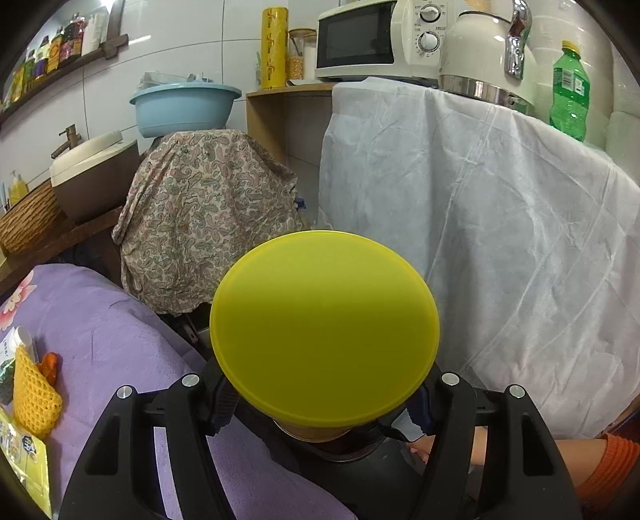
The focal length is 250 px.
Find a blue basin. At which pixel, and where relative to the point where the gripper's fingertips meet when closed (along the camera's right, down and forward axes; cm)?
(184, 106), offset (-34.3, -44.2, 31.5)

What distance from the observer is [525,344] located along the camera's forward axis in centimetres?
22.3

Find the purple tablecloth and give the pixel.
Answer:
(112, 340)

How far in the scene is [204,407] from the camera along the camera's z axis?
0.065 meters

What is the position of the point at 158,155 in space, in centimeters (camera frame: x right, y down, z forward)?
(-38.5, -26.7, 44.1)

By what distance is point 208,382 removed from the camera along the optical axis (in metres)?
0.074

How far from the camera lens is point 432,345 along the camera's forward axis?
7.5cm

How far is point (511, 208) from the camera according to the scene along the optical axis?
225 mm

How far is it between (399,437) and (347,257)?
7.73 inches

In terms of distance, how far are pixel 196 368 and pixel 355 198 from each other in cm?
38.3

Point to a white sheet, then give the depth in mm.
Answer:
(480,224), 263 mm

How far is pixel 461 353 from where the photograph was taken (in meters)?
0.331

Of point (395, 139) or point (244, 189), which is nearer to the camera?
point (395, 139)

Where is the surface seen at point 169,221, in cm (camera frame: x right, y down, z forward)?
(-37.3, -11.7, 51.4)

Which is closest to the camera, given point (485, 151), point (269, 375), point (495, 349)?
point (269, 375)

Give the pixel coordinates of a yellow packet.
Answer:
[20,456]

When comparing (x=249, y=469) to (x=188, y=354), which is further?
(x=188, y=354)

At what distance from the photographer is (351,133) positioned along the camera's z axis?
412 millimetres

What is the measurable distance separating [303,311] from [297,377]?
2.2cm

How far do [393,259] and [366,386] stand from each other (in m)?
0.049

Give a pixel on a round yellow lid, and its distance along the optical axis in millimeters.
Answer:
[324,326], 77 millimeters

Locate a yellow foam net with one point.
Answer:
(34, 394)

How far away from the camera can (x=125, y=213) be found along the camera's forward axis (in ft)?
1.397
